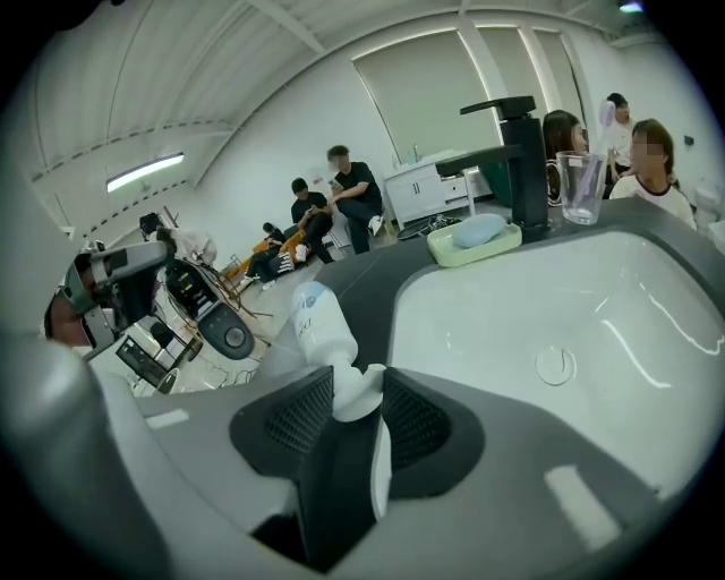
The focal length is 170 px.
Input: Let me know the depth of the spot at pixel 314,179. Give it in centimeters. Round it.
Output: 219 cm
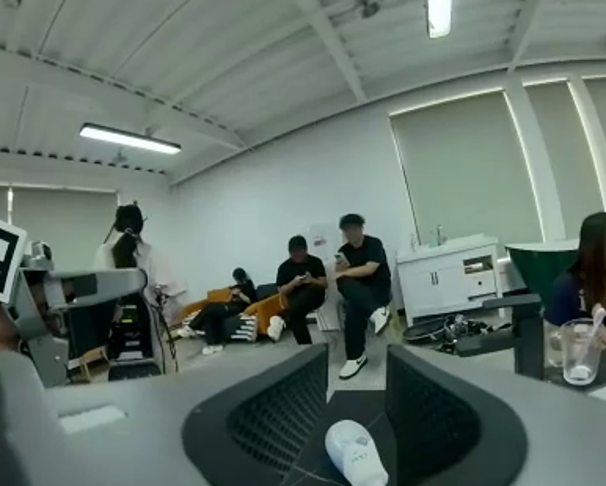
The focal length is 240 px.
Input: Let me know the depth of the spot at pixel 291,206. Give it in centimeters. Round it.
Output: 312 cm
